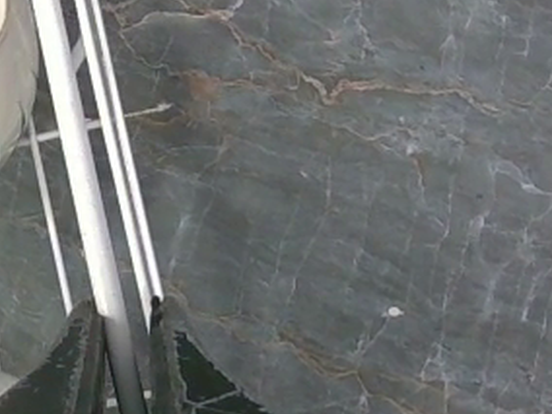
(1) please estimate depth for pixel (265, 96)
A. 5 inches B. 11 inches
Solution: B.
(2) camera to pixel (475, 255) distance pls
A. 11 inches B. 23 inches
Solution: A.
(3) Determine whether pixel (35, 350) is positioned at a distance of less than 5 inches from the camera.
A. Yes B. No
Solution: B.
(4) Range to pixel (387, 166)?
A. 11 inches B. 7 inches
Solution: A.
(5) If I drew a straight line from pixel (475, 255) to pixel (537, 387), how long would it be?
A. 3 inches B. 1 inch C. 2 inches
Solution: C.
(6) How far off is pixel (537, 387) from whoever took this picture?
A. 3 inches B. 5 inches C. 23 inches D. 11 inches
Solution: D.
